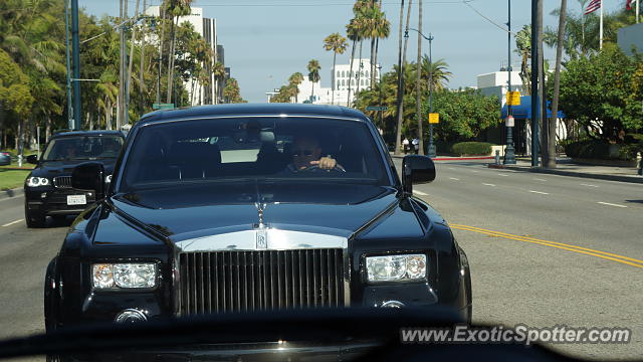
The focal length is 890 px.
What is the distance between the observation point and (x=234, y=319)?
2.27 metres

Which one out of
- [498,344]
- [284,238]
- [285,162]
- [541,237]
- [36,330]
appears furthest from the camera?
[541,237]

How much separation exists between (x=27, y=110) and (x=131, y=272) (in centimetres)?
5441

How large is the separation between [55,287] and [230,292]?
902 mm

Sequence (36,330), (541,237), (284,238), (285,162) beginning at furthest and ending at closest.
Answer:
1. (541,237)
2. (36,330)
3. (285,162)
4. (284,238)

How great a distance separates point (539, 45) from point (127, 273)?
4215cm

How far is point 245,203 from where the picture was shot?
15.0 ft

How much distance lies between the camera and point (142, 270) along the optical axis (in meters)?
4.09

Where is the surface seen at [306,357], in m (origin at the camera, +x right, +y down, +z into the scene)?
(-0.05, 0.59, 2.99)

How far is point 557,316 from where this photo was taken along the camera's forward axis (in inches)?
288

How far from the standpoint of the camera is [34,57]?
63.4 metres

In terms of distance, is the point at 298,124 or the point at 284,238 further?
the point at 298,124

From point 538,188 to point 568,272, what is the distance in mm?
17867

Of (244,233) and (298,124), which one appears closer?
(244,233)

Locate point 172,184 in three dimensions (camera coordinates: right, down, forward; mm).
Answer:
(-911, 21, 5453)

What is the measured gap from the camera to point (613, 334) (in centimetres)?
635

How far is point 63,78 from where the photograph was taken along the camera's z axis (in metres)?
72.8

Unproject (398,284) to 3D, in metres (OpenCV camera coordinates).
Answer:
(0.36, 0.48, 4.14)

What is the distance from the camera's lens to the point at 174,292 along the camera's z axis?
3996mm

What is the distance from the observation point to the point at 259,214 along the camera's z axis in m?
4.27

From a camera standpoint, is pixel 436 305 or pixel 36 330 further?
pixel 36 330

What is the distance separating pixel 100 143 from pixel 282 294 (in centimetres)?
1429

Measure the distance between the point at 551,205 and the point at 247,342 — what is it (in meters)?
18.7
